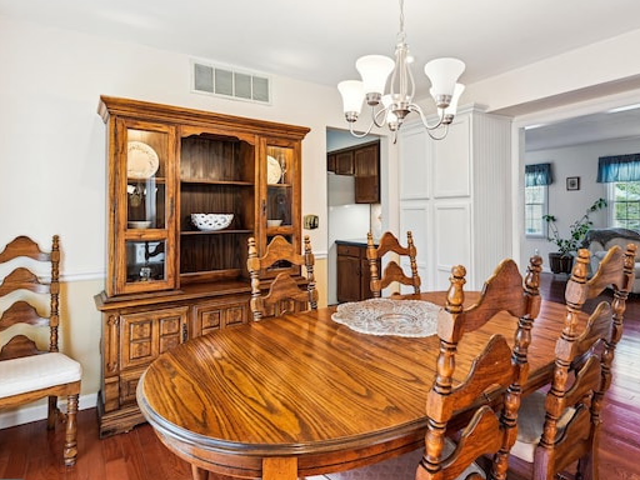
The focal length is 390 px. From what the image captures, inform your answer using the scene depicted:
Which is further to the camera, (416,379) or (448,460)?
(416,379)

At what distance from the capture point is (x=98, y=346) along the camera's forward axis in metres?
2.85

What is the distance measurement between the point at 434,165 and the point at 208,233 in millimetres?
2198

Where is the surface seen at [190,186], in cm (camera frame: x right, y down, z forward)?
(-102, -42, 318)

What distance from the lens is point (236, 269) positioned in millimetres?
3284

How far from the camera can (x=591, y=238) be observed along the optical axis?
6532 millimetres

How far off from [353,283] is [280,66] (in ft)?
8.95

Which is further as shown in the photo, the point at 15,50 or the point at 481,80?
the point at 481,80

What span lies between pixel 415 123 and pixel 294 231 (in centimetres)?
180

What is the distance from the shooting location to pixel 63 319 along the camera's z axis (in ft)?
9.02

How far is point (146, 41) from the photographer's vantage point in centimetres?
291

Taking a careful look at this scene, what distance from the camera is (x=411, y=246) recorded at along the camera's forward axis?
261 centimetres

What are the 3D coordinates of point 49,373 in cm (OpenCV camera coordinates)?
(-141, 70, 213)

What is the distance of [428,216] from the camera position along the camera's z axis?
3.86 m

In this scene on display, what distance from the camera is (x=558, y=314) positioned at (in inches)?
82.8

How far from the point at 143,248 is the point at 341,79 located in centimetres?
226

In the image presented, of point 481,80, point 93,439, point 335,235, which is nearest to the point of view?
point 93,439

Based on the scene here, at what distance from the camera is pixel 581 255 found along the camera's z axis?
1.11 meters

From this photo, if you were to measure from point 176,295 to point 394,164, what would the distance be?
8.84 feet

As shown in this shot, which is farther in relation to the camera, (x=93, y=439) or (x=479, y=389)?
(x=93, y=439)

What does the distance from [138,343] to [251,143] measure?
1588 millimetres

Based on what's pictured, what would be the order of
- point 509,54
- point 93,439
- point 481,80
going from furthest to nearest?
1. point 481,80
2. point 509,54
3. point 93,439

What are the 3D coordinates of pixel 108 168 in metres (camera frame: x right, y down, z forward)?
(-1.30, -0.44, 2.50)
